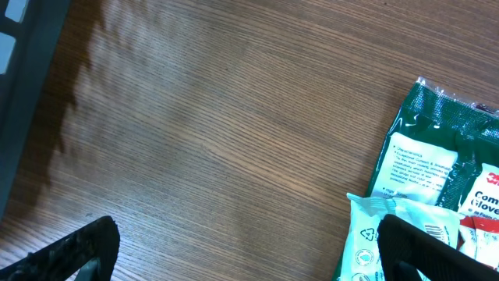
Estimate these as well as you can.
Prompt: is the package located at 435,219 on the gripper's right side
Response: yes

Prompt: How much does the wrist need to advance for the fingertips to be even with the package located at 435,219, in centimeters? Digits only.
Response: 7.0

